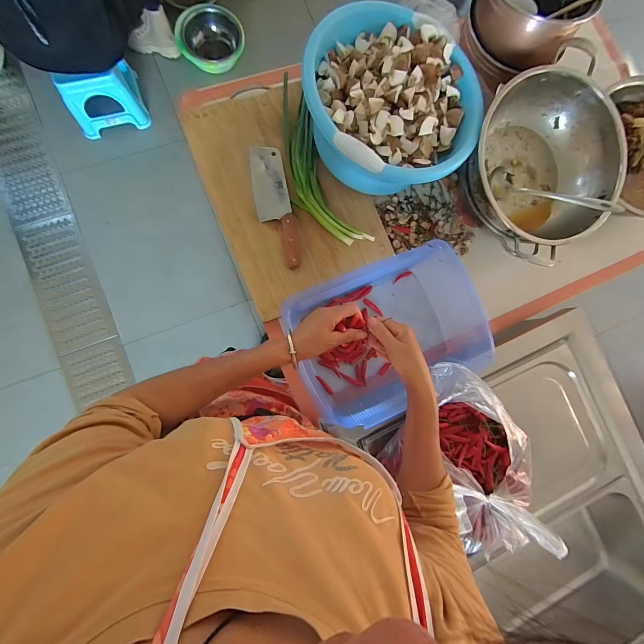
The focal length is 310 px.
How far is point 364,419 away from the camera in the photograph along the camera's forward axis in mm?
597

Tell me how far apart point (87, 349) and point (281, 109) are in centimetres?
119.6

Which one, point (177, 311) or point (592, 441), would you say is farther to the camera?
point (177, 311)

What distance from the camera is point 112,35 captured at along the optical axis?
100.7 cm

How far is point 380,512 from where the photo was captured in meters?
0.26

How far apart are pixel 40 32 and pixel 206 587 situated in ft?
4.74

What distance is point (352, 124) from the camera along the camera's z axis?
559 mm

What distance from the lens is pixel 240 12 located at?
1.40 metres

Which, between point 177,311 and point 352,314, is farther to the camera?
point 177,311

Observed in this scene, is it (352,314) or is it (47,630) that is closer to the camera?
(47,630)

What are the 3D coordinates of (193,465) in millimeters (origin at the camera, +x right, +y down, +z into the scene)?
(-97, 108, 235)

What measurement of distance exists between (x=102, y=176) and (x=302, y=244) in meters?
1.11

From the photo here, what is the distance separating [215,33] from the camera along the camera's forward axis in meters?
1.31

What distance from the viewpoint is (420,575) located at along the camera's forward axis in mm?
232

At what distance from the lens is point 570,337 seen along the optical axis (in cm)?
69.8

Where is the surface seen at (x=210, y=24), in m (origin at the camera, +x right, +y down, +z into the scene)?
(-0.462, -1.232, 1.288)

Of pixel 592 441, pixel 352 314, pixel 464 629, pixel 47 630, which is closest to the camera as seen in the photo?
pixel 47 630

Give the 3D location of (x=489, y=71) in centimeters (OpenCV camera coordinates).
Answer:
(35.4, -52.9, 65.7)

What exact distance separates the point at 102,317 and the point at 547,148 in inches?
61.63

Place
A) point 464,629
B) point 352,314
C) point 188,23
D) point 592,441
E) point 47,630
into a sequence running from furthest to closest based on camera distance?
point 188,23 → point 592,441 → point 352,314 → point 464,629 → point 47,630

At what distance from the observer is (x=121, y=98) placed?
3.936 feet

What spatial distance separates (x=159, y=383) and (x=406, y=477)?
0.35 m

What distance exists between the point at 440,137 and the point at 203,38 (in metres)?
1.32
